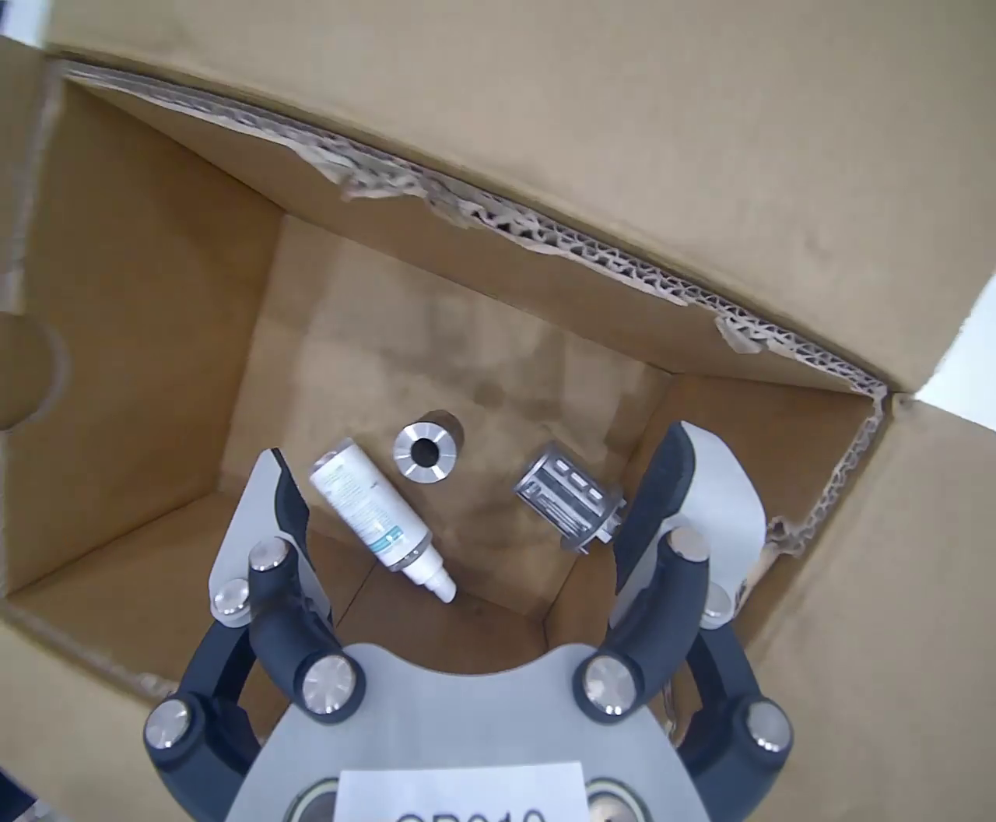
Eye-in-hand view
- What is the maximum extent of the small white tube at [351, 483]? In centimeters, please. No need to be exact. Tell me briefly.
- 14 cm or so.
